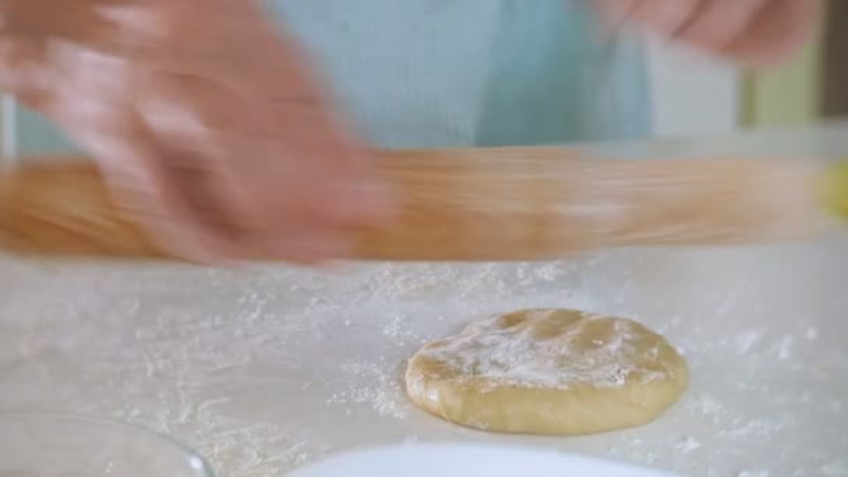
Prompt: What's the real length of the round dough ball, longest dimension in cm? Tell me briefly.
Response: Roughly 13.0 cm.

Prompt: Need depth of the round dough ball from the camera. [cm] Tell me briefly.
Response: That's 78.8 cm.

